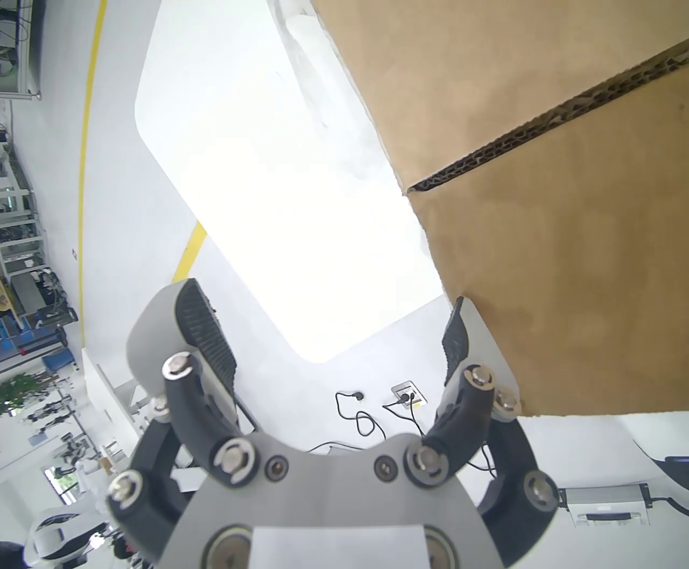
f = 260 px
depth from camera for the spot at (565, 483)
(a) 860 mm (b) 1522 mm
(a)
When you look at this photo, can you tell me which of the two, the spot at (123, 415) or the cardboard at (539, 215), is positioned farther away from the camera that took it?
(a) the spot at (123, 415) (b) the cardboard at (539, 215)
(a)
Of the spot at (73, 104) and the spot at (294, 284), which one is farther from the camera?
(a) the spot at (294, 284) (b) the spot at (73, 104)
(b)
